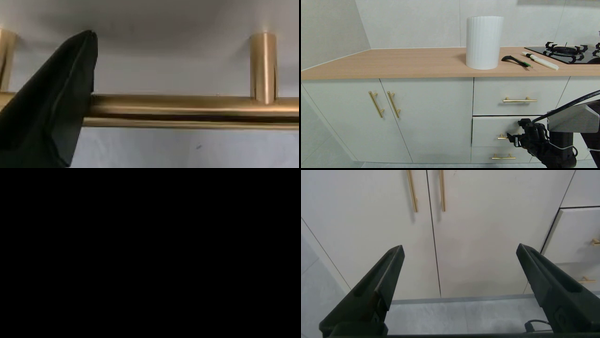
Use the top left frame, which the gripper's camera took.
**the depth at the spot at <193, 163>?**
around 50.3cm

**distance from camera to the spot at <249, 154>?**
around 49.0cm

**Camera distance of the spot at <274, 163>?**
around 48.2cm

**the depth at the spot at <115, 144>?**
around 52.5cm

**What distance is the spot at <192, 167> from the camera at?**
around 50.2cm

